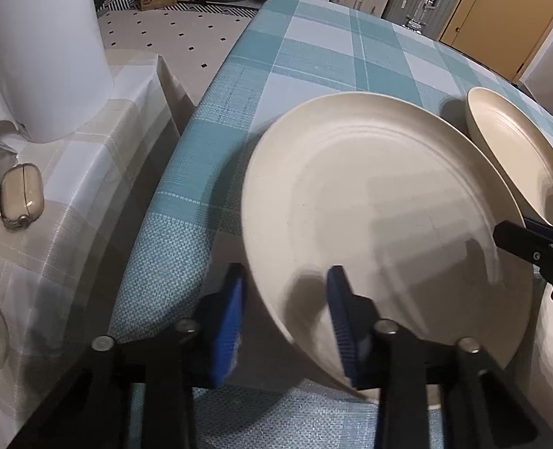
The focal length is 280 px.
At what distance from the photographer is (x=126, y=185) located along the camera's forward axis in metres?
0.367

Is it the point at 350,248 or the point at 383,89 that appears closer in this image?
the point at 350,248

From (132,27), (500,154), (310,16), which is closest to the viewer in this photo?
(500,154)

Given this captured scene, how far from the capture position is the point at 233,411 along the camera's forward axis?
4.70 inches

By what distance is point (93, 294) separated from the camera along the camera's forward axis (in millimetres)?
314

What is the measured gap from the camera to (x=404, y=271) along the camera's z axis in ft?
0.535

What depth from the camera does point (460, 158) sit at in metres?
0.203

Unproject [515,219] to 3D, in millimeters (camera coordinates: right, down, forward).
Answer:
(192, 2, 168)

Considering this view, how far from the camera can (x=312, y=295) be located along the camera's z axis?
14.6cm

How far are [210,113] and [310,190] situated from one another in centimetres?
10.2

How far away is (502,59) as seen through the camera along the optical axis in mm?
1691

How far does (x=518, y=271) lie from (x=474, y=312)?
0.048 m

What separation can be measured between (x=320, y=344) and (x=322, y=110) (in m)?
0.151

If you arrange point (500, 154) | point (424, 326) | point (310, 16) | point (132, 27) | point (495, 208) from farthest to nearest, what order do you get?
point (132, 27) → point (310, 16) → point (500, 154) → point (495, 208) → point (424, 326)

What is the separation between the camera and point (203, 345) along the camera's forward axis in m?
0.075

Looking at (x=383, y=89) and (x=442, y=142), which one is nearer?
(x=442, y=142)

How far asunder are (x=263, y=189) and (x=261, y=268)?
0.046 m

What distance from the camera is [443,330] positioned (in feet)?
0.480

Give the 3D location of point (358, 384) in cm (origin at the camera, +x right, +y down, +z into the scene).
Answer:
(2.3, 4.6, 6.9)

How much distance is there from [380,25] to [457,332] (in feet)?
1.538

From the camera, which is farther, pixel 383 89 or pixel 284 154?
pixel 383 89

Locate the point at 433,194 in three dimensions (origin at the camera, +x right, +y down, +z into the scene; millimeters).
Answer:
(120, -21, 193)

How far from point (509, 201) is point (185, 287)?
247 mm
